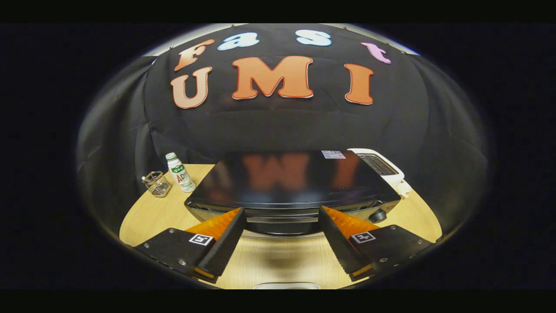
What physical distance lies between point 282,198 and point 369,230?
143 mm

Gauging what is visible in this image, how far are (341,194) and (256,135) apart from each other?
2.020 feet

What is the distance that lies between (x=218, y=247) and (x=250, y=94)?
0.700m

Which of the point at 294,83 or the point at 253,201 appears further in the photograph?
the point at 294,83

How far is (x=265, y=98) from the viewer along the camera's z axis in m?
0.614

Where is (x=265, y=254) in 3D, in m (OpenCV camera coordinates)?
(-0.038, 0.253, 0.269)

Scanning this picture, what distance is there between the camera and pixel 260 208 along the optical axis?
0.629ft

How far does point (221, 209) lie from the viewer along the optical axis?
0.194 metres

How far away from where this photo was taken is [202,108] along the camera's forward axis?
0.647 m

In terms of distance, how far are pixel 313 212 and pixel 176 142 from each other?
1.022 meters

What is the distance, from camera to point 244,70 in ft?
1.716

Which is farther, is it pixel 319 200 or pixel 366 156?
pixel 366 156

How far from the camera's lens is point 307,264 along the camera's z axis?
239 millimetres

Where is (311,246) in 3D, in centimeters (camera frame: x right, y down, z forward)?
(7.5, 24.4, 29.3)

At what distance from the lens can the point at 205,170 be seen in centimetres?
68.1

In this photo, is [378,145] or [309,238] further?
[378,145]
